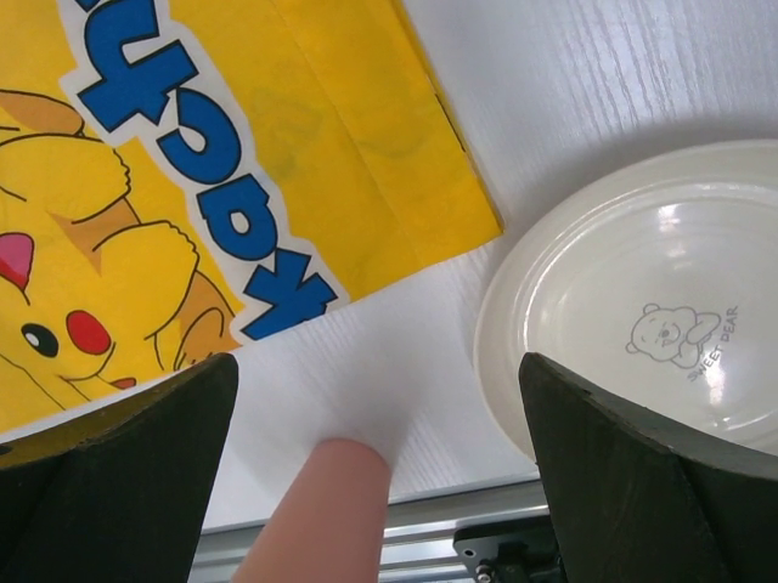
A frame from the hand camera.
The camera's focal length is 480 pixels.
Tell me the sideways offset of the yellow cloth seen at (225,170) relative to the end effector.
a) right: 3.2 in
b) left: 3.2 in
b
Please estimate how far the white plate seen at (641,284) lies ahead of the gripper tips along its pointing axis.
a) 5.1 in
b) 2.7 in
b
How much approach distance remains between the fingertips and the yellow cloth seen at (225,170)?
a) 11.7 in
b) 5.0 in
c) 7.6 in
b
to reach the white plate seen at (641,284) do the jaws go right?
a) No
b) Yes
b
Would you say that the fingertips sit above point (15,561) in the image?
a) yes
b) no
a
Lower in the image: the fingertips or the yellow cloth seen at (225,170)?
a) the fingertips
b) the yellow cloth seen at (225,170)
a
